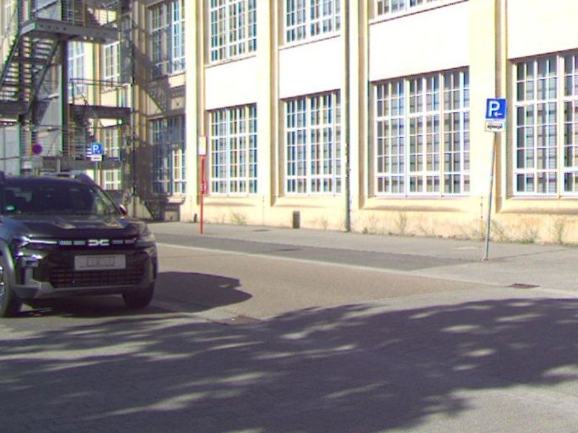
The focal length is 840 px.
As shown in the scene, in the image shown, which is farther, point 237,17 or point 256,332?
point 237,17

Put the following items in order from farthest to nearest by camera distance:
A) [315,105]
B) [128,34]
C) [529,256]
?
1. [128,34]
2. [315,105]
3. [529,256]

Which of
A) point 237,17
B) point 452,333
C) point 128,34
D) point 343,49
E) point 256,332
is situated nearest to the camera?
point 452,333

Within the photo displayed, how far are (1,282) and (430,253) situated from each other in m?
9.36

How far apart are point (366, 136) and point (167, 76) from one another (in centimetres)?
1554

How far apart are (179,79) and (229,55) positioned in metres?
4.62

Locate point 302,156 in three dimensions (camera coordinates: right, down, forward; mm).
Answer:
(562, -2121, 30884)

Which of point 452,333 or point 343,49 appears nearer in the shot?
point 452,333

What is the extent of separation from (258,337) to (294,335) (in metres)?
0.44

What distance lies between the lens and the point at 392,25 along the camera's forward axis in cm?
2556

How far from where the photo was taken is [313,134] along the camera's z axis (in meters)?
30.8

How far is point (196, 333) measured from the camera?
889 cm

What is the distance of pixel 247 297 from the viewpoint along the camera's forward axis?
1147cm

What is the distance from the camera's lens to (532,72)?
21.2 meters

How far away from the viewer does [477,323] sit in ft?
29.0

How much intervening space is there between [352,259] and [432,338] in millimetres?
8685

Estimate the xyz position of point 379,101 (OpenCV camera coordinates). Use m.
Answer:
(2.93, -3.53, 26.65)

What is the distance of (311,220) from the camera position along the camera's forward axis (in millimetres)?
29567

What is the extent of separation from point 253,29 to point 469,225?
13.9m

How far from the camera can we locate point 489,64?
21.7 m

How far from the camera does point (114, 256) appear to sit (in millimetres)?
10403

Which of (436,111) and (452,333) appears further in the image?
(436,111)

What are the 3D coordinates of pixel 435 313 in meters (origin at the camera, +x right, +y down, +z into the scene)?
(1.69, 1.08, 9.55)
